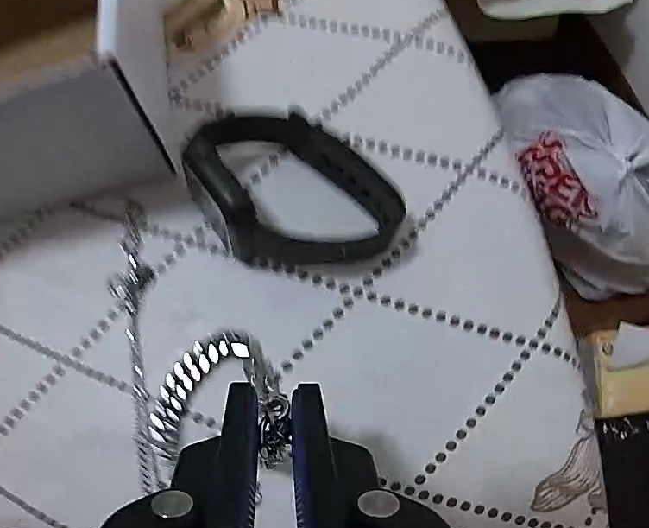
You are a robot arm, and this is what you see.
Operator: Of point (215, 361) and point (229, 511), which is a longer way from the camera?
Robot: It's point (215, 361).
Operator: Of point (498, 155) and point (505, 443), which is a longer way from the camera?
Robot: It's point (498, 155).
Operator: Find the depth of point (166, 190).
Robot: About 20.0 cm from the camera.
